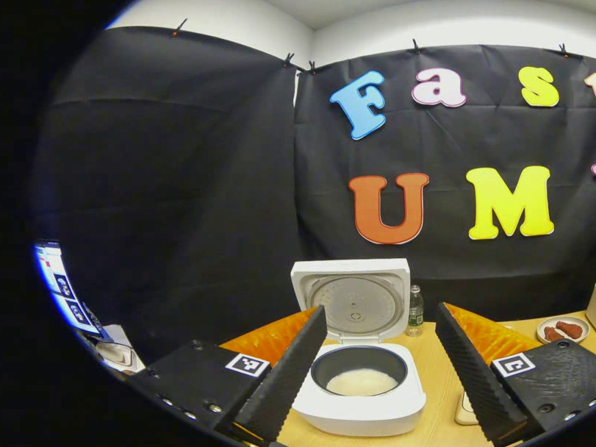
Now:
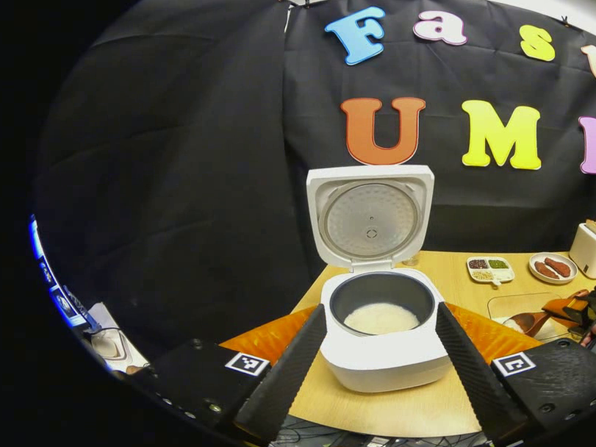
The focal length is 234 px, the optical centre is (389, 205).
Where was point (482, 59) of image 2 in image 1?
[483, 119]
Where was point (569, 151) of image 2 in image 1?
[583, 207]
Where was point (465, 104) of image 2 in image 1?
[469, 174]
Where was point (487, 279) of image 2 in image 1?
hidden
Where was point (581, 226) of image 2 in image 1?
out of view
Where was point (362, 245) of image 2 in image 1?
[348, 324]
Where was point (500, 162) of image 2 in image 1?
[509, 231]
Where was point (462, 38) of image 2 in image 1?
[461, 98]
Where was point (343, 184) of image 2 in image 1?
[323, 277]
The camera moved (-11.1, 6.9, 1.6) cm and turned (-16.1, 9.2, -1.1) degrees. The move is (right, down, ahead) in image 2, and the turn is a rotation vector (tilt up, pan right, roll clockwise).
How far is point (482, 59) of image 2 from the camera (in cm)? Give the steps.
Same point in image 1: (483, 119)
Lens distortion: too large to triangulate
Estimated depth ≈ 66.7 cm
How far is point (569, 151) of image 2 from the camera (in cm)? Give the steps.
Same point in image 1: (583, 207)
Lens distortion: too large to triangulate
Estimated depth ≈ 71.2 cm
